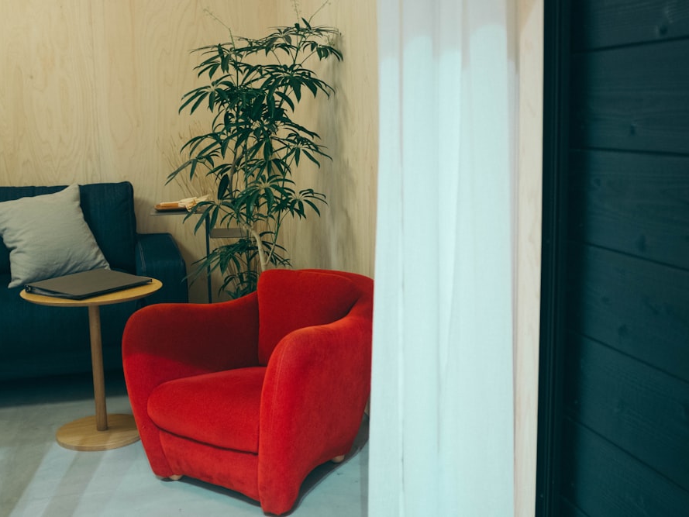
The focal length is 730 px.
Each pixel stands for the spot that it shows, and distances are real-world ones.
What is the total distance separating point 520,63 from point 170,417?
1599 millimetres

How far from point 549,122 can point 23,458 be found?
2273mm

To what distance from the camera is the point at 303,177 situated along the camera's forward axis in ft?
12.9

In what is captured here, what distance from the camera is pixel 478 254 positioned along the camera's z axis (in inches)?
58.5

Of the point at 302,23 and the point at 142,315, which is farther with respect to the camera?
the point at 302,23

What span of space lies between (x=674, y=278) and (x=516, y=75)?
1.85 feet

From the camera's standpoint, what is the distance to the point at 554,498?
1574 millimetres

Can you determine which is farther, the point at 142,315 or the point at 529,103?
the point at 142,315

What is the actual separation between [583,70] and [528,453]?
2.68 ft

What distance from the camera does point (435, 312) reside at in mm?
1476

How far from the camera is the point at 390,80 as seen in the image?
145 centimetres

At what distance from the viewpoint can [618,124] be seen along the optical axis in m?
1.33

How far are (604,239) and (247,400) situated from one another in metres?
1.32

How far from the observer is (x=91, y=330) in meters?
2.89

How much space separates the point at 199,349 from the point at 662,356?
70.8 inches

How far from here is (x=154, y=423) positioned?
8.26 feet

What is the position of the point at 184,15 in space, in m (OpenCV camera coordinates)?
(-0.91, -1.37, 4.12)

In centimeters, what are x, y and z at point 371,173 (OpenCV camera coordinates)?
(11, -34, 291)

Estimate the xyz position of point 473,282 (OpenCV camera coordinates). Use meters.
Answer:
(0.26, 0.05, 1.49)

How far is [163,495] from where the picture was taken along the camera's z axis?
8.01 ft

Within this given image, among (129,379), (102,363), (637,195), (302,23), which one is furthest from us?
(302,23)

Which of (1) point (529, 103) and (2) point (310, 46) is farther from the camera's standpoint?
(2) point (310, 46)

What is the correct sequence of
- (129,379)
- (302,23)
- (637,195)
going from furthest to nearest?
1. (302,23)
2. (129,379)
3. (637,195)
